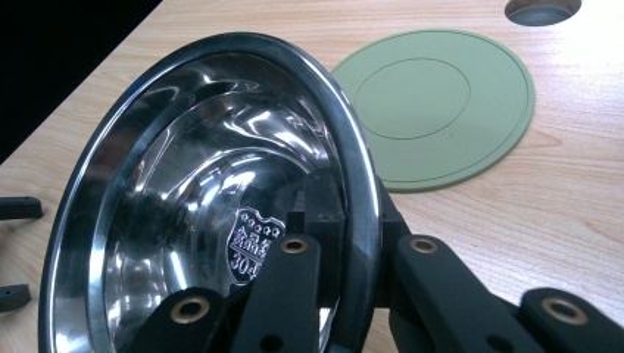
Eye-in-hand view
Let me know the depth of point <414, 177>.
About 20.5 centimetres
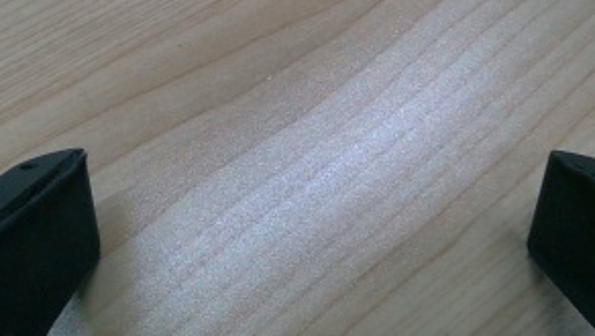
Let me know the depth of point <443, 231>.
About 10.1 centimetres
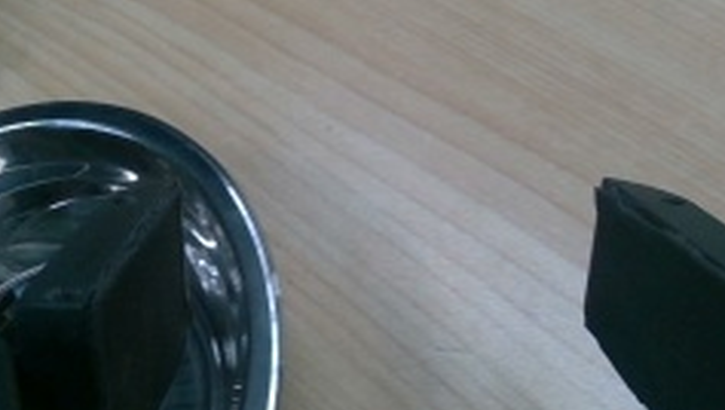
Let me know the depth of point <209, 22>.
About 23.1 centimetres
